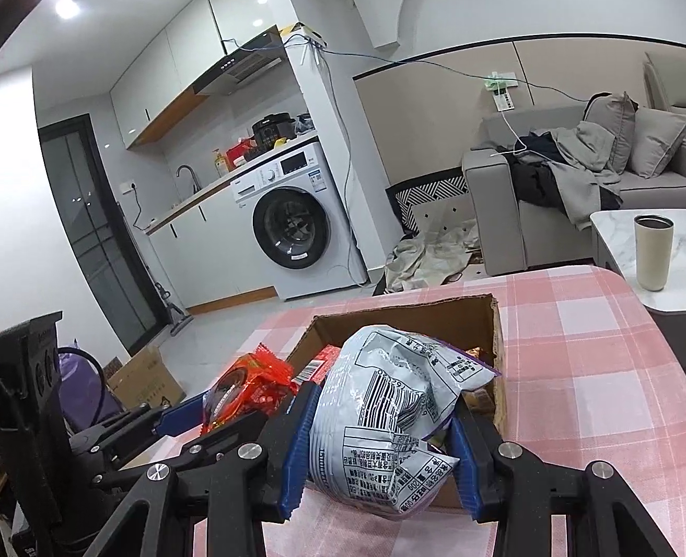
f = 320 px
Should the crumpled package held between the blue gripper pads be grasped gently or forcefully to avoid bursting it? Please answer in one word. Gently
Which is nearest the camera out of pixel (217, 119) and the crumpled silver-grey snack bag located at (390, 405)? Answer in a sentence. For pixel (217, 119) versus the crumpled silver-grey snack bag located at (390, 405), closer to the camera is the crumpled silver-grey snack bag located at (390, 405).
How far off is pixel (265, 405) from pixel (105, 292)? A rough figure will do. Answer in a sentence. A string stretched from pixel (105, 292) to pixel (265, 405) would measure 11 ft.
in the picture how much farther away pixel (113, 317) is than pixel (360, 483)
A rough figure will do. Answer in a sentence. The distance from the camera to pixel (113, 317) exceeds that to pixel (360, 483) by 8 ft.
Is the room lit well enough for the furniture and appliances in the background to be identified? Yes, the room is brightly lit and the background furniture and appliances are clearly recognisable.
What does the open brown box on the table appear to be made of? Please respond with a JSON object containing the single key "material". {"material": "cardboard"}
